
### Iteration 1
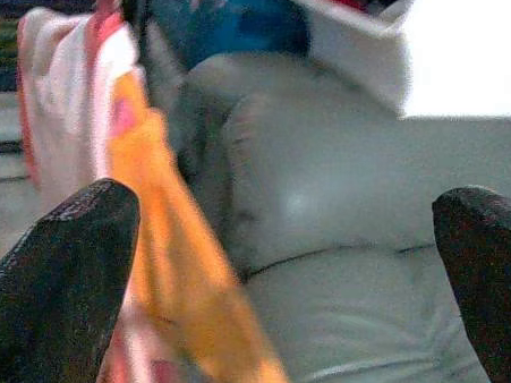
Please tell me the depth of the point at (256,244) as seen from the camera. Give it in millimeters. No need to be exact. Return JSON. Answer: {"estimate_mm": 533}

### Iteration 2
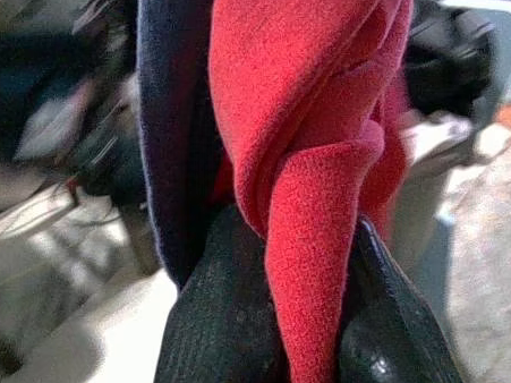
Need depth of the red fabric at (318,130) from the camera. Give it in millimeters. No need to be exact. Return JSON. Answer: {"estimate_mm": 60}
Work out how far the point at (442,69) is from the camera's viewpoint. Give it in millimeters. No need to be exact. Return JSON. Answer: {"estimate_mm": 429}
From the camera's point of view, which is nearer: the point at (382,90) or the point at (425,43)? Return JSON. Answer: {"estimate": "point at (382,90)"}

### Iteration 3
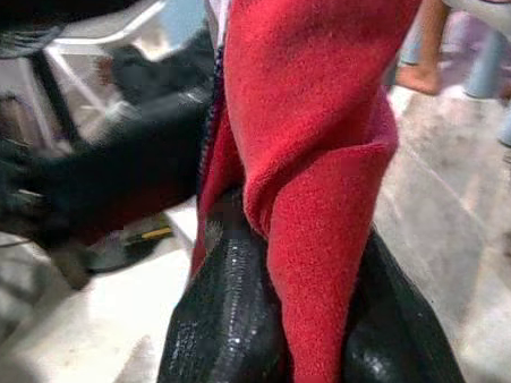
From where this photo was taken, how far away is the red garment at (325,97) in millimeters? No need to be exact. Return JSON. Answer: {"estimate_mm": 58}
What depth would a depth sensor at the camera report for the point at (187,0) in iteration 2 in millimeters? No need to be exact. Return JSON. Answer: {"estimate_mm": 69}
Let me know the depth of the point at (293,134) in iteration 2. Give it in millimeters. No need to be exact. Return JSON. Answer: {"estimate_mm": 60}
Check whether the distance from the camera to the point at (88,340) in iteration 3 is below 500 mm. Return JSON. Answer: {"estimate": false}
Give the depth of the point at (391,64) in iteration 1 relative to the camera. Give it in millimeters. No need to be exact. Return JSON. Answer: {"estimate_mm": 586}
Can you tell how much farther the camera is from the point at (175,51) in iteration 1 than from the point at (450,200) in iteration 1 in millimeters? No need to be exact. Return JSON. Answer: {"estimate_mm": 937}
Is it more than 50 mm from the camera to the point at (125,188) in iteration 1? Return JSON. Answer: {"estimate": true}
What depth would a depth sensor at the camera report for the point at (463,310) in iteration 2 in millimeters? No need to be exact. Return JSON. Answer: {"estimate_mm": 941}
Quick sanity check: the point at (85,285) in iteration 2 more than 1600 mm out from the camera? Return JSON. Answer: {"estimate": false}
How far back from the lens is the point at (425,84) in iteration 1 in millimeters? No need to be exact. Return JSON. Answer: {"estimate_mm": 594}
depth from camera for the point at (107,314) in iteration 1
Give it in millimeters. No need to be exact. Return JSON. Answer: {"estimate_mm": 85}
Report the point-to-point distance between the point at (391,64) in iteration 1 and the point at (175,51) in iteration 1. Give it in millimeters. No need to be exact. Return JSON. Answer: {"estimate_mm": 594}
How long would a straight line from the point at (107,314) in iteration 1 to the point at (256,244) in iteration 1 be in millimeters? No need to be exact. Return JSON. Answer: {"estimate_mm": 451}
